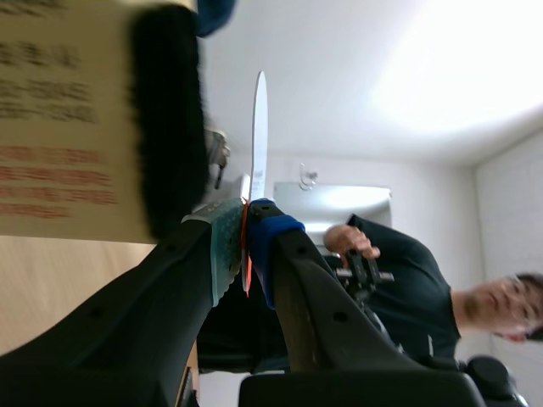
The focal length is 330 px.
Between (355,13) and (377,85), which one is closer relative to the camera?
(355,13)

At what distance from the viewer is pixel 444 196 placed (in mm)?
2510

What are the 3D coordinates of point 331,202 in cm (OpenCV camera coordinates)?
(42.6, 0.5, 261.1)

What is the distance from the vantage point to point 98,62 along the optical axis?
4.17 inches

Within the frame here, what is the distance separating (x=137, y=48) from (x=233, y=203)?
0.060m

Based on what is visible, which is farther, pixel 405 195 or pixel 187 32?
pixel 405 195

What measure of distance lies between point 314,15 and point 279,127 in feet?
3.025

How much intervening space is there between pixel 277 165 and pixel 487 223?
1.575 m

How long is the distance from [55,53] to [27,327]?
0.644 feet

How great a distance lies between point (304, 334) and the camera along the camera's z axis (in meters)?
0.070

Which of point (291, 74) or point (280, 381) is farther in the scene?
point (291, 74)

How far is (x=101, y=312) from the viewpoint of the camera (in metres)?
0.063

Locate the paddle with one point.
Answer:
(259, 136)

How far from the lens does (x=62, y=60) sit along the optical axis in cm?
10.4

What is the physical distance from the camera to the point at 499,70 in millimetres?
1471

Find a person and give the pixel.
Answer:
(406, 280)

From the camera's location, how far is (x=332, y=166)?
257.1cm

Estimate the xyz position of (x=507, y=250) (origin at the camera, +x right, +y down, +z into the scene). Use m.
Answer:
(1.501, 0.319, 2.131)

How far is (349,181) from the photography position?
2.561 m
